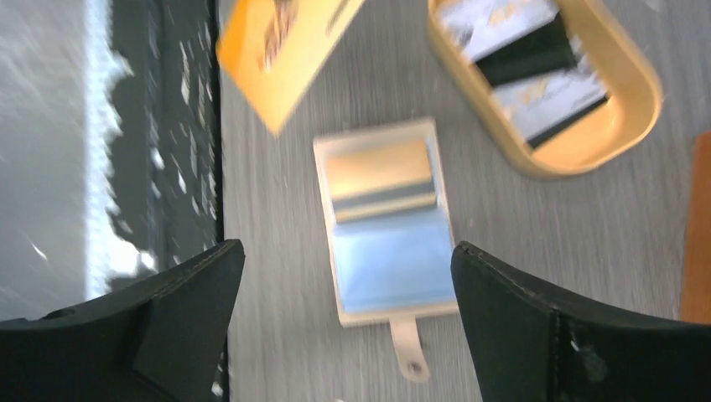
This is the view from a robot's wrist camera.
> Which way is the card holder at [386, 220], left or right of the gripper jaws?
Right
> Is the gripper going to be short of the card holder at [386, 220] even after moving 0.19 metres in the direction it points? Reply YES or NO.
NO
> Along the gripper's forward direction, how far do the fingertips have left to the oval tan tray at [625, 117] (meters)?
Around 0.147 metres
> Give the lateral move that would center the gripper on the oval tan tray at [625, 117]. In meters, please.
0.215 metres to the right
